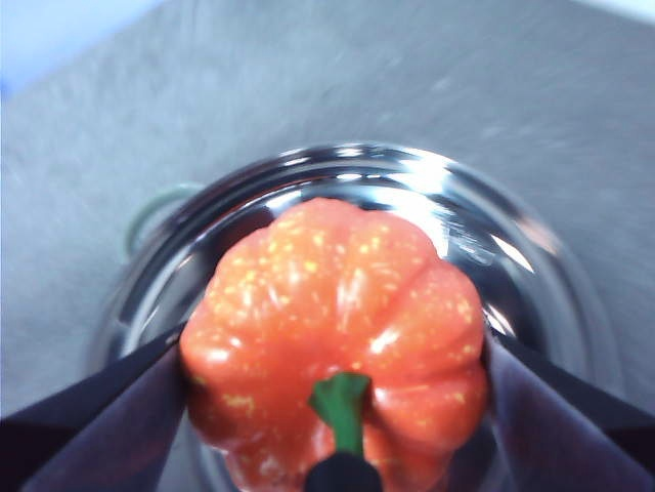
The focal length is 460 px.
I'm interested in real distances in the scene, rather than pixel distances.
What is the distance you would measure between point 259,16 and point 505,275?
0.51m

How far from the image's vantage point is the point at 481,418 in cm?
10.3

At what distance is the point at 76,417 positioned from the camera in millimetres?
69

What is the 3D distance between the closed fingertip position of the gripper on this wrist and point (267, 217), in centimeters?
15.8

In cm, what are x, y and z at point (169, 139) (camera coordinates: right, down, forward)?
(-17.9, -11.3, 49.9)

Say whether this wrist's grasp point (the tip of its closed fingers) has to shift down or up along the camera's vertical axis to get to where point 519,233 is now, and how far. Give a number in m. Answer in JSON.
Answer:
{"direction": "up", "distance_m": 0.031}

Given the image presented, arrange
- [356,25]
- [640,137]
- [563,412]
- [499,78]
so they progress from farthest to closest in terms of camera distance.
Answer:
[356,25] > [499,78] > [640,137] > [563,412]

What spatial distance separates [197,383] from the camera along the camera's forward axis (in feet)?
0.32

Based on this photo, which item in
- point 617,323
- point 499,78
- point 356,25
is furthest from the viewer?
point 356,25

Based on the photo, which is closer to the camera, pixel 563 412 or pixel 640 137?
pixel 563 412

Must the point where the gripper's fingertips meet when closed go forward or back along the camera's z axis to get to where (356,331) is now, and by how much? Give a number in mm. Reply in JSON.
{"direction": "back", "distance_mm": 39}

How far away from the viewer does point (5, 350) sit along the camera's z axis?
1.296ft

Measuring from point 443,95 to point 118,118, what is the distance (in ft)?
1.19

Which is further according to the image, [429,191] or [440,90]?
[440,90]

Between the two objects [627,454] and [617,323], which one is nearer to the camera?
[627,454]

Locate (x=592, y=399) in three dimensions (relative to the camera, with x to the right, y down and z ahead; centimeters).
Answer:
(4.2, 2.5, 7.6)

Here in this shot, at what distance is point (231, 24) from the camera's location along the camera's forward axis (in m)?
0.60

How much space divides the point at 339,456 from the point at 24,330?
1.422 feet

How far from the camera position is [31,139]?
21.09 inches

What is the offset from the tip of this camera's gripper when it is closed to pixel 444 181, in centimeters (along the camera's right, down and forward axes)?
(5.8, -5.9, 11.1)

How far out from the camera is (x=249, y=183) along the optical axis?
0.908 ft

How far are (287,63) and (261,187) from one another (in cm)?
31.4

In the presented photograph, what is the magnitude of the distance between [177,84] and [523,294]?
1.554ft

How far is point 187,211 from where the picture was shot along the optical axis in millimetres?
273

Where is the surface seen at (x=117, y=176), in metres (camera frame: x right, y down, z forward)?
(-0.227, -0.070, 0.482)

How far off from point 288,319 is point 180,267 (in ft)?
0.64

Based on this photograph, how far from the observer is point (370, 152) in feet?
0.87
